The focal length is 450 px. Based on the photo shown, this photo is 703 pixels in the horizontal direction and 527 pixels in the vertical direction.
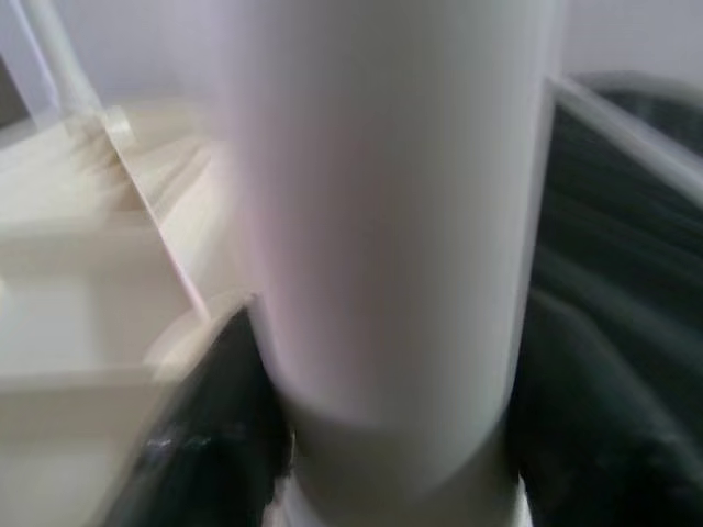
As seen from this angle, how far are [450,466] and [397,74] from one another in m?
0.052

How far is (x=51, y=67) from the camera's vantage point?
43.2 cm

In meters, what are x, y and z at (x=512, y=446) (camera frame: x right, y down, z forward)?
(0.023, 0.027, 0.064)

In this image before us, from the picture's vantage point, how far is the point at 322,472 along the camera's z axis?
6.6 centimetres

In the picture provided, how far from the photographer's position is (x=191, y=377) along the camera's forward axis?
61 mm

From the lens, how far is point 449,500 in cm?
6.3

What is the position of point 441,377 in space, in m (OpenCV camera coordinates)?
(0.011, 0.015, 0.055)

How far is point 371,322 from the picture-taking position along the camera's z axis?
0.172ft

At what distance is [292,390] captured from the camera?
6.0cm

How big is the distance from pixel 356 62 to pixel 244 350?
41 millimetres

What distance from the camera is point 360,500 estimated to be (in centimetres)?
6.5

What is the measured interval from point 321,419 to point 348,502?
0.62 inches

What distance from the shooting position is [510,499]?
0.066 metres

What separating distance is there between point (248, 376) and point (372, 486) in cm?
2.4

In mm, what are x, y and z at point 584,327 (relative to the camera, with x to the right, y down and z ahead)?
(33, 10, 63)

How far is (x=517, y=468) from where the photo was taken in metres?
0.065
